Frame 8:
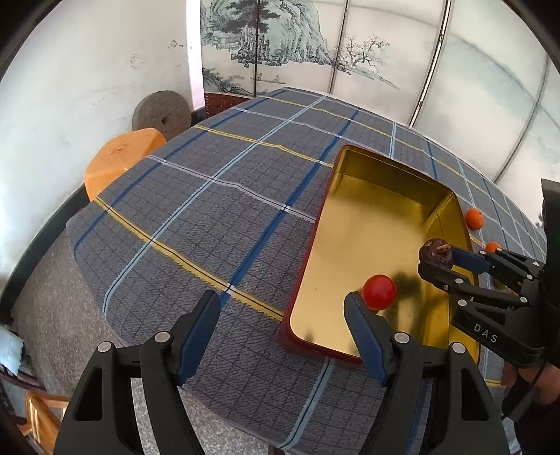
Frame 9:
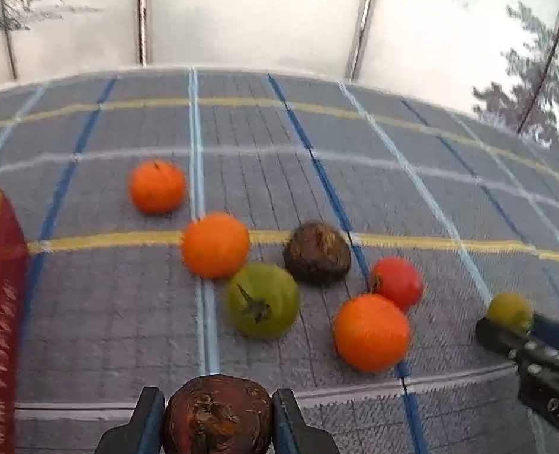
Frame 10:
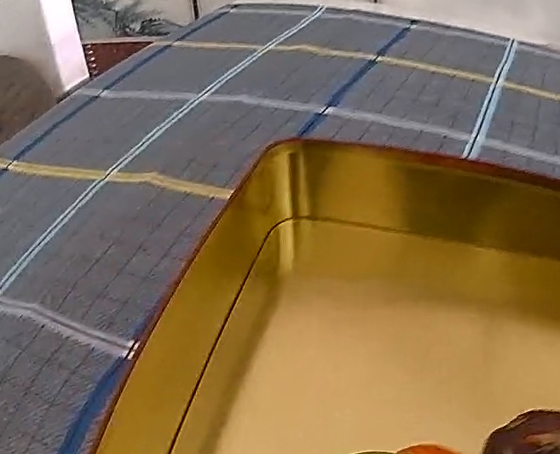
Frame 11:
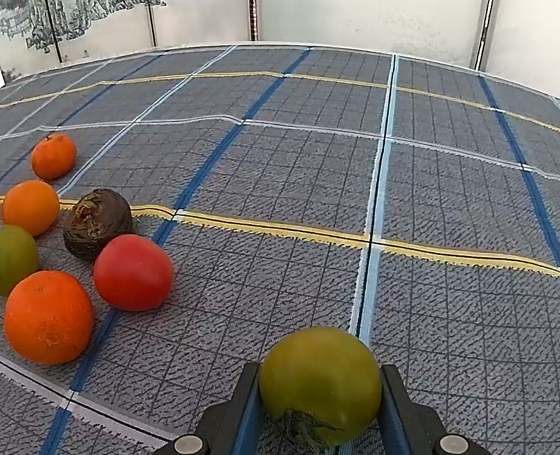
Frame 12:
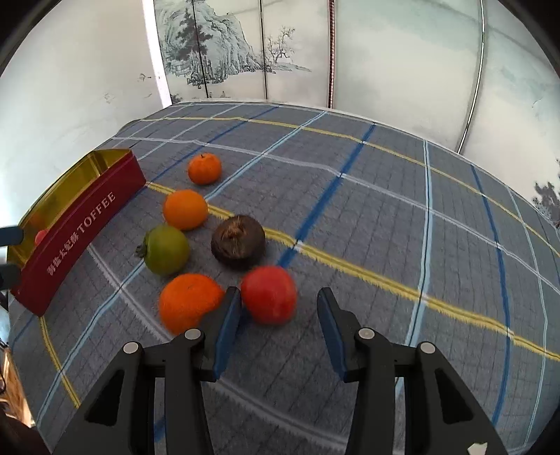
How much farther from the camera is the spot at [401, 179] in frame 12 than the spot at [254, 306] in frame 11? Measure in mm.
68
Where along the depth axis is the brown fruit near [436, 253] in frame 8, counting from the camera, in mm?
158
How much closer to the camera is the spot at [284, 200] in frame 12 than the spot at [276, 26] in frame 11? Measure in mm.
550
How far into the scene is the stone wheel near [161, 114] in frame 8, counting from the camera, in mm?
1109
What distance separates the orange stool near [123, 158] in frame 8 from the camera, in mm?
541
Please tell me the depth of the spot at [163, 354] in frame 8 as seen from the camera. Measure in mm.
61
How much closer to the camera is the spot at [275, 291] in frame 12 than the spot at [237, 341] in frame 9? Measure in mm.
66
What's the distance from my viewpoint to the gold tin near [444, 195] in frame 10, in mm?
228
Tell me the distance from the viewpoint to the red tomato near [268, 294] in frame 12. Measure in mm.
108
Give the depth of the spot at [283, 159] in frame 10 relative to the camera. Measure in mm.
234
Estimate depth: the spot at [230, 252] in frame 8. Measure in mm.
198
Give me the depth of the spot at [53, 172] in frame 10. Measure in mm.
341
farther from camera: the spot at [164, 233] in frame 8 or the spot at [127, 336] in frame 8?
spot at [164, 233] in frame 8
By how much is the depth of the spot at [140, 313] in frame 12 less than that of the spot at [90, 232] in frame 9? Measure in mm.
85
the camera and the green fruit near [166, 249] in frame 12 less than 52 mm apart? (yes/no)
No.
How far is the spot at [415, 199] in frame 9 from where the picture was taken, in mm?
310
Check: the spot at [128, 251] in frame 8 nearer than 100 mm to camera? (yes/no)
No.
